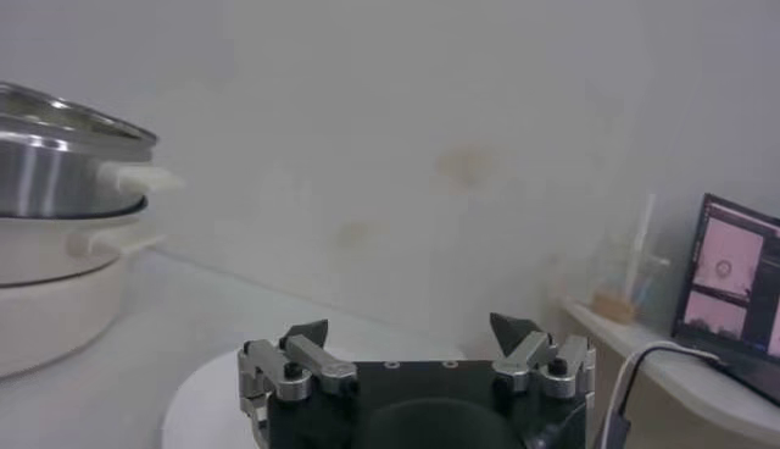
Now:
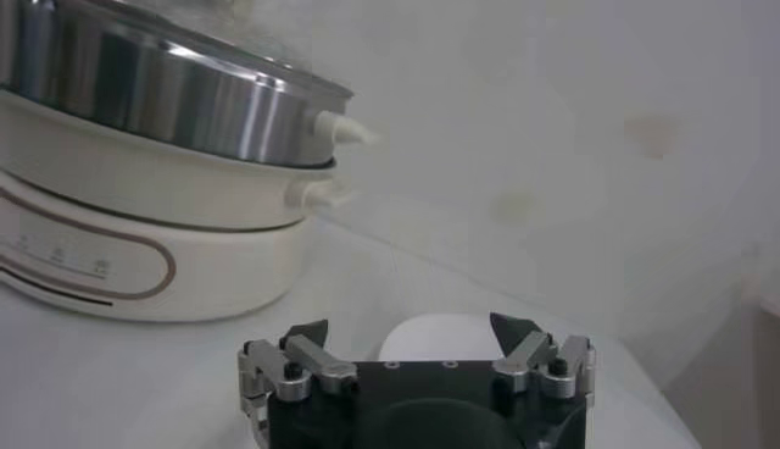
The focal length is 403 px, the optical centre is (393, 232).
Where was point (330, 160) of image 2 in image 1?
[139, 204]
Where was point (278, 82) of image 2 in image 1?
[58, 142]
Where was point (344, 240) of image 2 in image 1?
[194, 276]
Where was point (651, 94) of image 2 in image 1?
[462, 134]
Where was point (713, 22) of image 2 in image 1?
[501, 78]
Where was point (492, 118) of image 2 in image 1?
[333, 155]
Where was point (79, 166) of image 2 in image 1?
out of view
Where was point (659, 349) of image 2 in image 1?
[492, 350]
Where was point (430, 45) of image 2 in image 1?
[271, 89]
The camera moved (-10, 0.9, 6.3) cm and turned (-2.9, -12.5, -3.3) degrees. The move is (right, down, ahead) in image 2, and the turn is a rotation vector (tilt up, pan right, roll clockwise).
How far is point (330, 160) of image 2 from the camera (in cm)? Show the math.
In image 1: (139, 204)
Lens distortion: small
Corrected for the turn = (139, 204) rotated by (2.9, 12.5, 3.3) degrees = (250, 176)
Shift in x = 250 - 330 = -80 px
Pixels from centre = 250 - 393 = -143 px
Depth = (focal length × move right - pixels from centre × move ahead) / shift = (403 × (-10) - (-143) × 6.3) / (-80) = (-4030 - (-900.9)) / (-80) = -3129.1 / (-80) = 39.1 cm
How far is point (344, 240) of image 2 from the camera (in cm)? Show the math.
In image 1: (194, 276)
Lens distortion: small
Corrected for the turn = (194, 276) rotated by (2.9, 12.5, 3.3) degrees = (293, 245)
Shift in x = 293 - 344 = -51 px
Pixels from centre = 293 - 393 = -100 px
Depth = (focal length × move right - pixels from centre × move ahead) / shift = (403 × (-10) - (-100) × 6.3) / (-51) = (-4030 - (-630)) / (-51) = -3400 / (-51) = 66.7 cm
